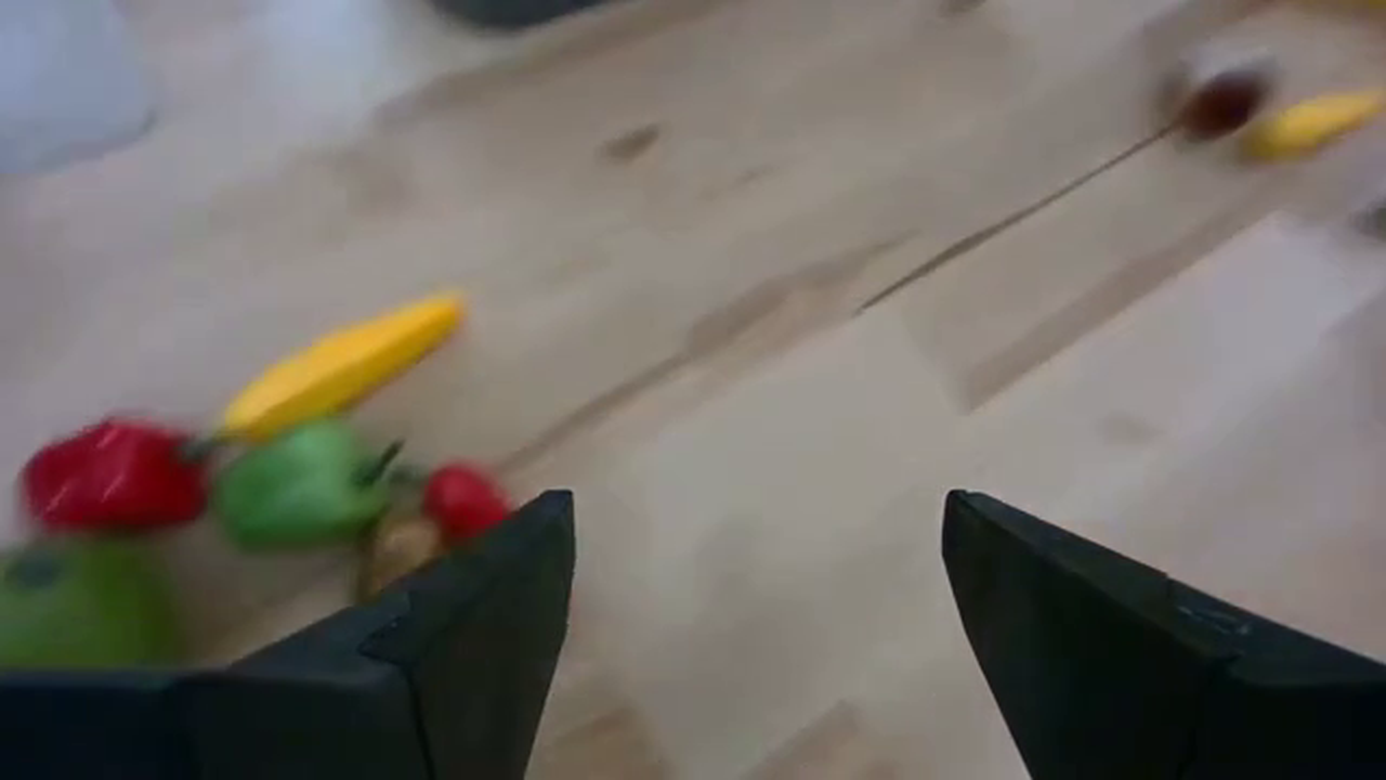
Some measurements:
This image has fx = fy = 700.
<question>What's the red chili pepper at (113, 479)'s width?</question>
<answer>About 2.5 centimeters.</answer>
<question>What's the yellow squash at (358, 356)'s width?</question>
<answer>About 1.7 centimeters.</answer>
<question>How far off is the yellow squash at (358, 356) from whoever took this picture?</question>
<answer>About 17.7 centimeters.</answer>
